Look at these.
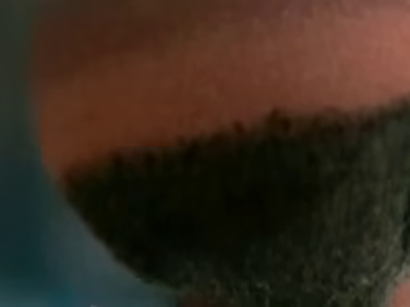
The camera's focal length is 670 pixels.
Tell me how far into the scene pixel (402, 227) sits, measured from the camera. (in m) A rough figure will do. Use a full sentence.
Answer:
The image puts pixel (402, 227) at a depth of 0.07 m.
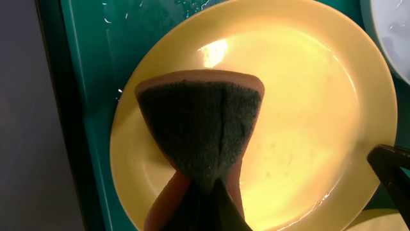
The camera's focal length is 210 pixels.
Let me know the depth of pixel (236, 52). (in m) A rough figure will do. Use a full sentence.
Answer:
In this image, the depth of pixel (236, 52) is roughly 0.13 m.
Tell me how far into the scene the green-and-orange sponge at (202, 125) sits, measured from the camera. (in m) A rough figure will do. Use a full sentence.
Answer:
The distance from the camera to the green-and-orange sponge at (202, 125) is 0.08 m.
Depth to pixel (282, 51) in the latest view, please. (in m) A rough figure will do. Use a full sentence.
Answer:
Pixel (282, 51) in the latest view appears at a camera distance of 0.13 m.
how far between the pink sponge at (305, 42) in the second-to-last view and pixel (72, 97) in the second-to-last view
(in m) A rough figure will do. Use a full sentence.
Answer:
In the real scene, the pink sponge at (305, 42) in the second-to-last view and pixel (72, 97) in the second-to-last view are separated by 0.03 m, point to point.
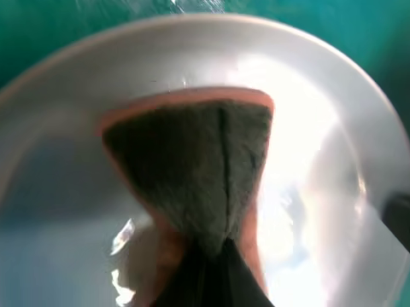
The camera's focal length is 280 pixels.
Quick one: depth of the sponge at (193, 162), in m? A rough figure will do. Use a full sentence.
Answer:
In this image, the depth of the sponge at (193, 162) is roughly 0.08 m.
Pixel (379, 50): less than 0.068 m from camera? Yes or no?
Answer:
no
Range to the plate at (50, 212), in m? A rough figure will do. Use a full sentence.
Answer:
The camera is separated from the plate at (50, 212) by 0.10 m.
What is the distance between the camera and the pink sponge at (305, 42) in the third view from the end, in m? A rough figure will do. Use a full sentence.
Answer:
The pink sponge at (305, 42) in the third view from the end sits 0.07 m from the camera.
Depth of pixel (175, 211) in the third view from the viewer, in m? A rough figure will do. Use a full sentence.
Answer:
The camera sees pixel (175, 211) in the third view at a depth of 0.08 m.
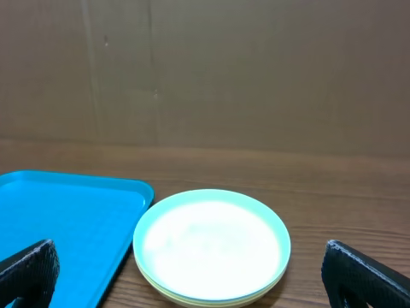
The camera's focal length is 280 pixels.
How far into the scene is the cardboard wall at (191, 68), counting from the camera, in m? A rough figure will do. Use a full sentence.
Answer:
The cardboard wall at (191, 68) lies at roughly 0.57 m from the camera.
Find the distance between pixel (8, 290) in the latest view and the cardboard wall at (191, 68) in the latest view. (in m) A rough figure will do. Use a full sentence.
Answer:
The Euclidean distance from pixel (8, 290) in the latest view to the cardboard wall at (191, 68) in the latest view measures 0.55 m.
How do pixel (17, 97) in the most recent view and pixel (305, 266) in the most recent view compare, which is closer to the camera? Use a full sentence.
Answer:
Weighing pixel (17, 97) in the most recent view against pixel (305, 266) in the most recent view for camera distance, the nearer is pixel (305, 266) in the most recent view.
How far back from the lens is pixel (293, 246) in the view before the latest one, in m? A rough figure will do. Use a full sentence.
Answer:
Looking through the camera, pixel (293, 246) in the view before the latest one is about 0.12 m away.
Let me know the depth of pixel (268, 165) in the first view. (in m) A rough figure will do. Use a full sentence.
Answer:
The distance from the camera to pixel (268, 165) in the first view is 0.07 m.
